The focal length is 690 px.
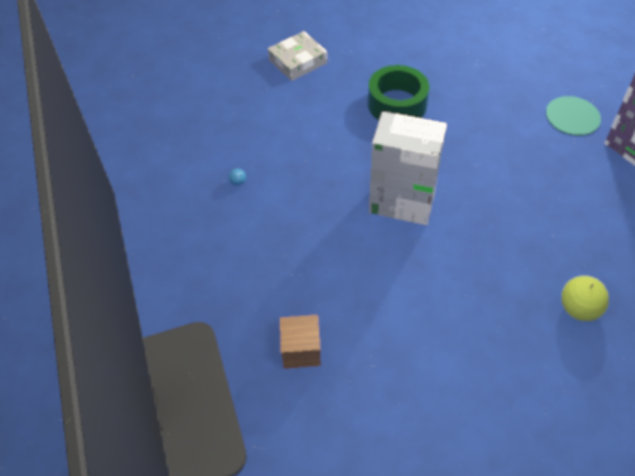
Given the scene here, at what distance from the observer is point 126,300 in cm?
79.6

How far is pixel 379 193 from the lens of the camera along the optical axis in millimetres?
1040

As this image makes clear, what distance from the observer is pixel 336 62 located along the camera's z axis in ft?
4.255

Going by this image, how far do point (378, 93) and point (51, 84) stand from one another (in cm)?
62.4

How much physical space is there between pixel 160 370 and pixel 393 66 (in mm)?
652

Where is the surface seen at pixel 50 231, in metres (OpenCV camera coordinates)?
(-0.189, -0.005, 0.503)

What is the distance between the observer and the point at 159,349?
0.953 m

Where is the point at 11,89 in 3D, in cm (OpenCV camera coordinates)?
(-55.4, -27.1, 127.3)

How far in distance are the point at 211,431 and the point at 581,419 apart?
471 millimetres

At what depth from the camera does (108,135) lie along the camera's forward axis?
1200 mm

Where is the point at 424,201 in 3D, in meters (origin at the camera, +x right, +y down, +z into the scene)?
(0.160, -0.055, 1.025)

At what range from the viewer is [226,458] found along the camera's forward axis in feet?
2.838

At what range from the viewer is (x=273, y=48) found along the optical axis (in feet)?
4.191

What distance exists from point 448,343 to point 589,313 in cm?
19.5

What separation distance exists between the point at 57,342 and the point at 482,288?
683 millimetres

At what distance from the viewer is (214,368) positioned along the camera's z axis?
3.063ft

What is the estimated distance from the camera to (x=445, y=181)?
3.675 feet
